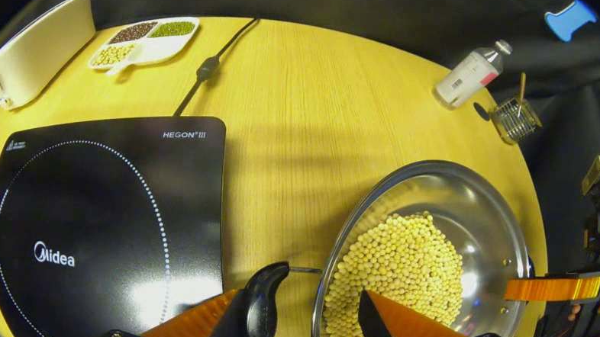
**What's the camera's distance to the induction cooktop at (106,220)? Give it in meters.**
Roughly 0.123 meters.

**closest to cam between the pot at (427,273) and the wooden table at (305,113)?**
The pot, by the look of it.

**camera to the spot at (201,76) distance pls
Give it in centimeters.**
Looks like 23.7 centimeters.

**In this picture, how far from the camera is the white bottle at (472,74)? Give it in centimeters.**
Depth: 27.7 centimeters.

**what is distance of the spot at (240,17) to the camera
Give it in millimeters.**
It's roughly 352 millimeters from the lens.

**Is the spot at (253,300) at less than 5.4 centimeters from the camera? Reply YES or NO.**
NO

